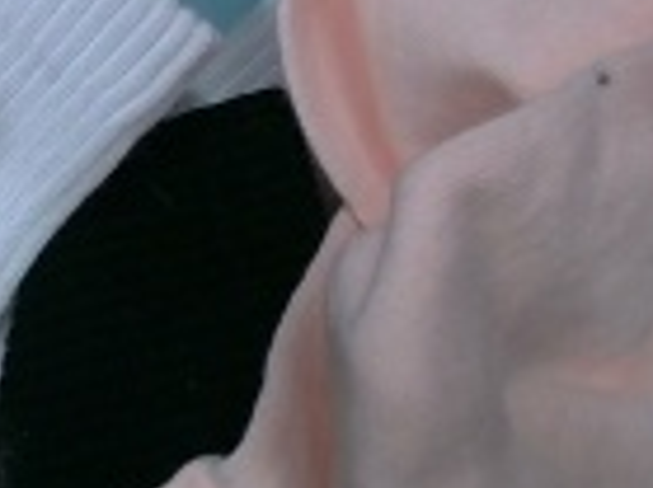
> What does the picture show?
A close-up of crumpled pale pink fabric beside black and white ribbed fabric items that look like socks, with a bit of teal at the top.
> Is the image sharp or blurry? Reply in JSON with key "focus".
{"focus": "blurry"}
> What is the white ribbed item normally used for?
Wearing, likely on the foot
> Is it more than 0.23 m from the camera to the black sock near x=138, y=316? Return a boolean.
False
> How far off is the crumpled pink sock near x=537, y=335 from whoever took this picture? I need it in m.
0.132 m.
